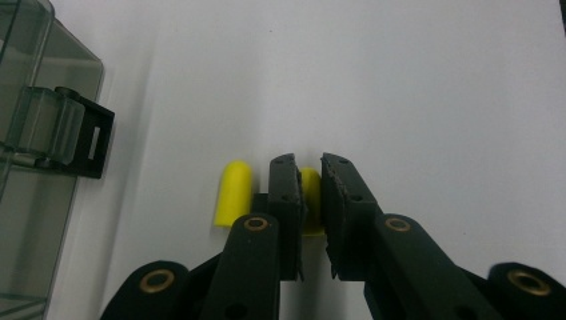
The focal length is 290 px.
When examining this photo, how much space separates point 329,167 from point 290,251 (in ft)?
0.092

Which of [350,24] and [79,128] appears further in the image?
[350,24]

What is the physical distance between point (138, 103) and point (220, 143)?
0.041m

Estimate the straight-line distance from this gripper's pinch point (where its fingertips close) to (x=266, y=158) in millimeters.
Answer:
19

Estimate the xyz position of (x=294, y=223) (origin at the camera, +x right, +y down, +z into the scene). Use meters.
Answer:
(0.003, 0.016, 0.075)

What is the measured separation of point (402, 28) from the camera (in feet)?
0.429

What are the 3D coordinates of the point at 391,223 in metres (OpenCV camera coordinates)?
(0.027, 0.015, 0.071)

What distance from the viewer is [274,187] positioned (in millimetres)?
81

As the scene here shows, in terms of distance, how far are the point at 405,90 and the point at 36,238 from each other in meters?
0.149

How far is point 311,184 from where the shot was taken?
9.5cm

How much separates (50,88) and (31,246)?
0.052 meters

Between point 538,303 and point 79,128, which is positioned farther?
point 79,128

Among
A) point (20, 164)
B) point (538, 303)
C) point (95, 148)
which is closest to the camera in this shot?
point (538, 303)

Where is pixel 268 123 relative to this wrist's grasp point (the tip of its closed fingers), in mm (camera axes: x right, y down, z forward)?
(-16, -23, 9)

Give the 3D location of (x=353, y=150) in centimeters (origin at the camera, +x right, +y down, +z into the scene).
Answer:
(2.9, -0.4, 11.9)

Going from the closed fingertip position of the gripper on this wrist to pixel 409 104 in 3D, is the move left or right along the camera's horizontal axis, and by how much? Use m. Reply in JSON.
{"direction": "right", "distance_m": 0.044}

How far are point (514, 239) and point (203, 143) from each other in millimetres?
129

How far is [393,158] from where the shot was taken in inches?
4.66

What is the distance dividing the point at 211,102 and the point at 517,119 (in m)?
0.130

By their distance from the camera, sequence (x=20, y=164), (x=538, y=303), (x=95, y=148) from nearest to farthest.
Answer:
(x=538, y=303) < (x=20, y=164) < (x=95, y=148)

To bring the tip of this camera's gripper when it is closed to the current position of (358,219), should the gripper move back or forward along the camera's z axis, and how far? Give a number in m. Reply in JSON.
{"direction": "back", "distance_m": 0.041}

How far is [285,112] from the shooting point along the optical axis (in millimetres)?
123

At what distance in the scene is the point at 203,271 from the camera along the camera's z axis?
0.209 ft

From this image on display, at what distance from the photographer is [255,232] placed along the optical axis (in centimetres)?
6.7

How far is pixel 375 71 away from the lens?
4.98 inches

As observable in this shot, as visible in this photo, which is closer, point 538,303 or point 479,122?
point 538,303

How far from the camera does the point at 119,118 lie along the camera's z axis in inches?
4.86
